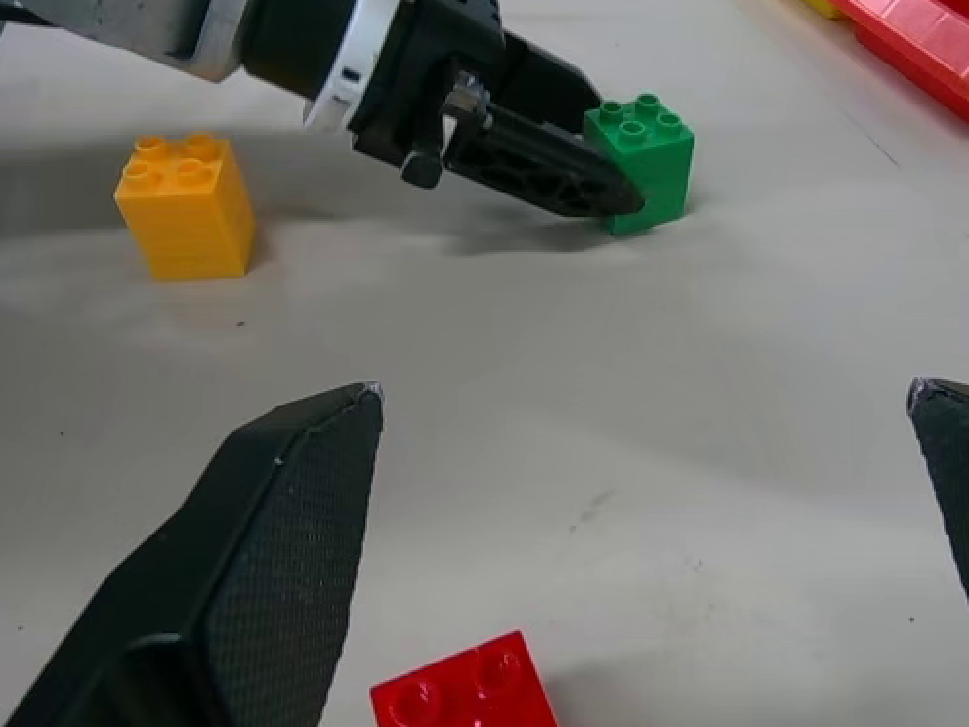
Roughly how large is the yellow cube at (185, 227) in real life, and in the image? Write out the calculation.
Real span ≈ 4.5 cm
Opposite edges: (182, 142), (187, 278)
Span in pixels = sqrt((187 - 182)^2 + (278 - 142)^2) = 136 px
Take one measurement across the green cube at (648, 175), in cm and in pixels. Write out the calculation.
Real span ≈ 4.6 cm
Opposite edges: (631, 102), (660, 224)
Span in pixels = sqrt((660 - 631)^2 + (224 - 102)^2) = 125 px
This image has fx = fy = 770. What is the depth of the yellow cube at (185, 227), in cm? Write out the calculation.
Depth = focal length * real span / span in pixels = 770 * 4.5 / 136 = 25.5 cm
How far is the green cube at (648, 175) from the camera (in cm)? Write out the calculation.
Depth = focal length * real span / span in pixels = 770 * 4.6 / 125 = 28.3 cm
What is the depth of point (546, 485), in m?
0.210
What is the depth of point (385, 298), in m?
0.257
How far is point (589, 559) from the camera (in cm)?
19.6
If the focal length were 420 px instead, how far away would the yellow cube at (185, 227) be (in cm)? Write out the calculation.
Depth = focal length * real span / span in pixels = 420 * 4.5 / 136 = 13.9 cm
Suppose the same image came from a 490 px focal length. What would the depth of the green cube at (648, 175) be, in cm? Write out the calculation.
Depth = focal length * real span / span in pixels = 490 * 4.6 / 125 = 18.0 cm
